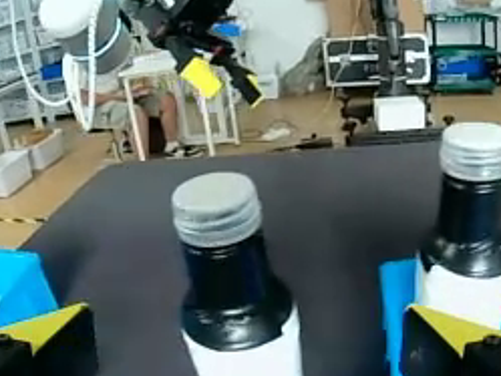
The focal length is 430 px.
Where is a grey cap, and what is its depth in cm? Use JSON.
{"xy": [216, 206], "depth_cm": 18.2}
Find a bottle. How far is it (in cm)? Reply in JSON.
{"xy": [238, 308], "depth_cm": 19.7}
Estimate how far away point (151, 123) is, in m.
2.76
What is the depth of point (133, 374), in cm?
32.4
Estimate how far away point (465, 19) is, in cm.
366.9
